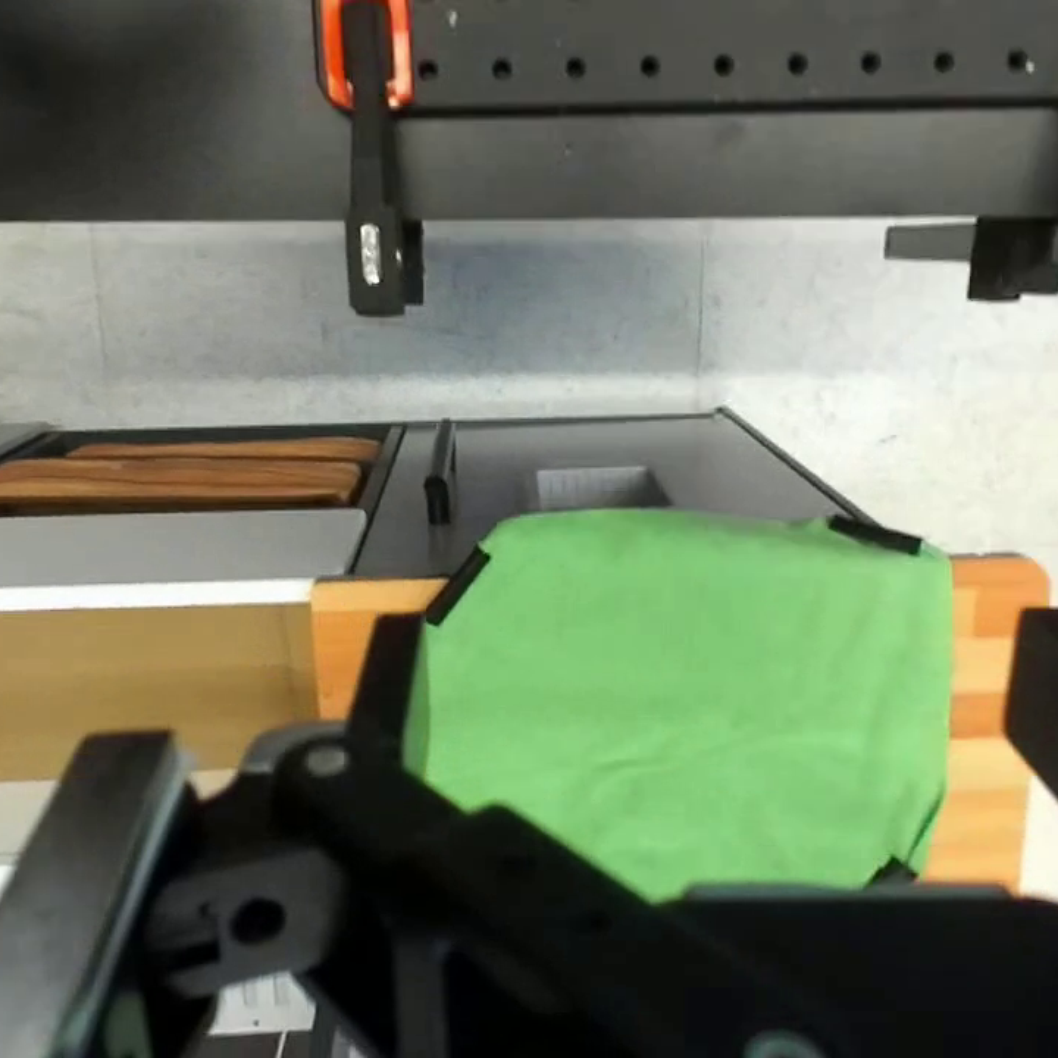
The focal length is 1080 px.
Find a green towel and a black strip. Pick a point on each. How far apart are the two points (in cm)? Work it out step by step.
Green towel: at (684, 673), depth ≈ 56.7 cm
Black strip: at (847, 526), depth ≈ 58.0 cm
Offset across the image ≈ 11.8 cm
Depth offset = 58.0 − 56.7 = 1.3 cm
Total distance = √(offset across the image² + depth offset²) = √(11.8² + 1.3²) = 11.9 cm
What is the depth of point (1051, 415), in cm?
111.3
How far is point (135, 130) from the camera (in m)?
0.388
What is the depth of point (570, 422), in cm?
106.7
